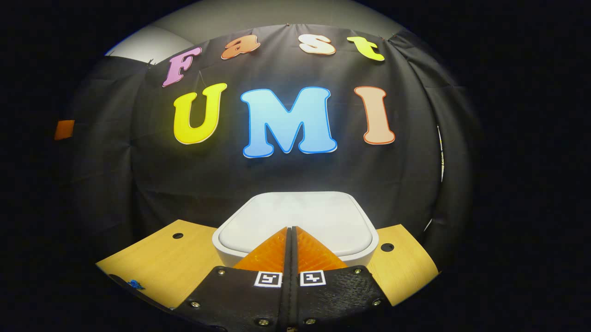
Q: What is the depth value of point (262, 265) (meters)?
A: About 0.080 meters from the camera.
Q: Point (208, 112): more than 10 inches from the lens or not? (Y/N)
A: Y
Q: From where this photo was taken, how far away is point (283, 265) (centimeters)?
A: It's roughly 8.2 centimeters from the lens.
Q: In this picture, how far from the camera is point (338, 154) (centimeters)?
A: Close to 48.9 centimeters.
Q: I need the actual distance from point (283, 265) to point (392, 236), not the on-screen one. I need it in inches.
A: I get 22.1 inches.
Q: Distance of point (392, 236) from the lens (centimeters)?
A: I'd say 41.5 centimeters.
